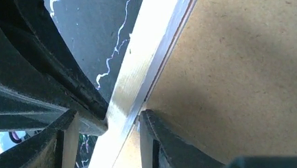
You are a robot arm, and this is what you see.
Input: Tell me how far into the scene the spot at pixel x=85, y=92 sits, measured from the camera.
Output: 6.0 inches from the camera.
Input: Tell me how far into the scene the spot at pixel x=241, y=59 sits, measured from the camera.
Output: 3.9 inches from the camera.
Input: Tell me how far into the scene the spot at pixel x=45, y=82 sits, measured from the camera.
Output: 5.1 inches from the camera.
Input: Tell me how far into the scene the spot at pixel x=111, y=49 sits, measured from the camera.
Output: 7.2 inches from the camera.
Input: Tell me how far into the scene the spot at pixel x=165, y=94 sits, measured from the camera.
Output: 5.3 inches from the camera.
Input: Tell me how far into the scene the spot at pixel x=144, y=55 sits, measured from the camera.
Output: 5.0 inches from the camera.
